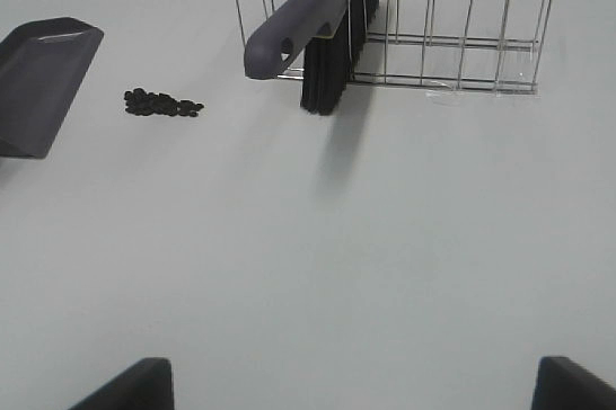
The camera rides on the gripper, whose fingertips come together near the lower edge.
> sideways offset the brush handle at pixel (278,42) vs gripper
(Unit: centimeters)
4.4 to the left
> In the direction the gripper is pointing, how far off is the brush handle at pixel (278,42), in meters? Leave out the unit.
0.309
